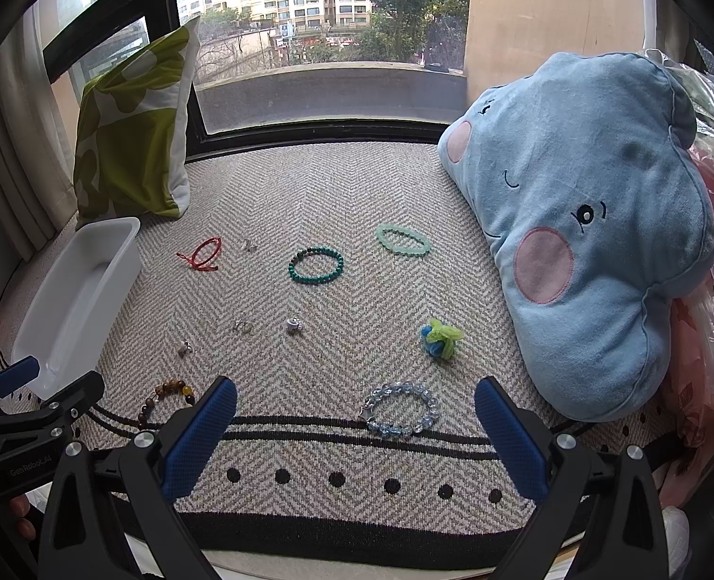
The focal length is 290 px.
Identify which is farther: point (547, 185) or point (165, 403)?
point (165, 403)

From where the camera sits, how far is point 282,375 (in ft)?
0.876

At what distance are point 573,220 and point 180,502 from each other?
1.447ft

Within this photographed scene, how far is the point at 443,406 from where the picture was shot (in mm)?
246

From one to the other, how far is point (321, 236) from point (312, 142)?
0.302 metres

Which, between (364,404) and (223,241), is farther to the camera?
(223,241)

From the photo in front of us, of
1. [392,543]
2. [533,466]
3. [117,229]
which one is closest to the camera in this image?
[533,466]

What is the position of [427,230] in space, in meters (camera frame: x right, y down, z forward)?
(0.096, -0.082, 0.384)

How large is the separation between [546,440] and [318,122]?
0.661 meters

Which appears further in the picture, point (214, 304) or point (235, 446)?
point (214, 304)

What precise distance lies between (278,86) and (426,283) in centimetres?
52.6

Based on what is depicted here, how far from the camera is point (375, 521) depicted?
0.184 m

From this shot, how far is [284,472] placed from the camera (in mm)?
211

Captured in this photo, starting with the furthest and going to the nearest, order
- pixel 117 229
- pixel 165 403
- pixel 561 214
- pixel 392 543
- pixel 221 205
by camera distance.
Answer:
pixel 221 205 > pixel 117 229 > pixel 165 403 > pixel 561 214 > pixel 392 543

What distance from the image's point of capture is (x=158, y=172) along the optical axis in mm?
391

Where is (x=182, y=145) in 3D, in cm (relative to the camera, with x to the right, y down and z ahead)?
(-32.0, -27.1, 41.8)

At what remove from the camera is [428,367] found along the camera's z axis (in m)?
0.270

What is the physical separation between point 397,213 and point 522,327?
0.236 meters

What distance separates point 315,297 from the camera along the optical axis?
0.320m

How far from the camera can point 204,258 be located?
0.362 metres

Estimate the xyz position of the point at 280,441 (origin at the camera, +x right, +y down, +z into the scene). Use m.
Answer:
(-0.068, 0.135, 0.228)

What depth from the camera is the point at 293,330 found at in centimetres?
29.6

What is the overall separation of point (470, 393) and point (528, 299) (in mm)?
108
